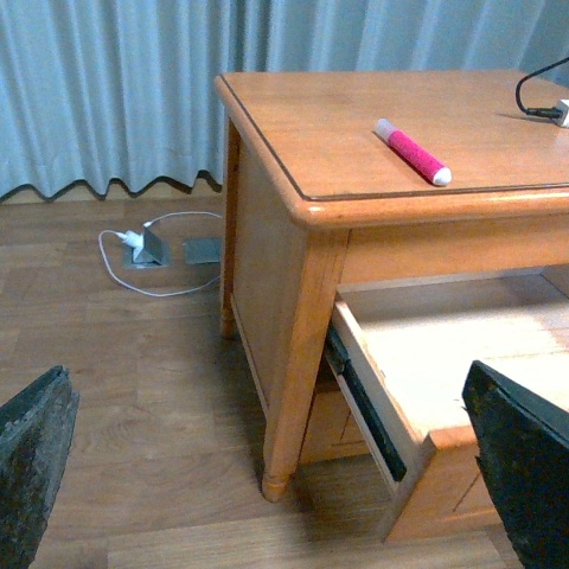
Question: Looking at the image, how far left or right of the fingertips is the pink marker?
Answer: right: 16.0 cm

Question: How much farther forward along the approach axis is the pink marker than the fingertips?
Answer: around 31.5 cm

